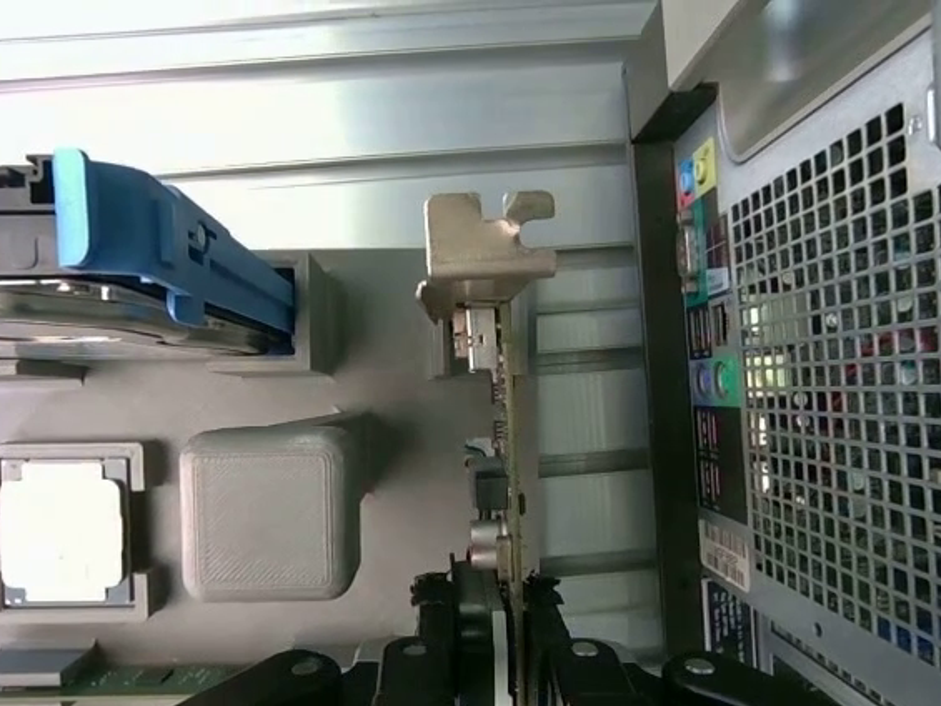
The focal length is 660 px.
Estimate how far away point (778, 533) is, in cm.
18.5
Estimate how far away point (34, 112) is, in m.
0.249
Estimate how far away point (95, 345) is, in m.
0.168
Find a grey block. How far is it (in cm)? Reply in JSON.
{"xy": [272, 495], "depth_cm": 10.8}
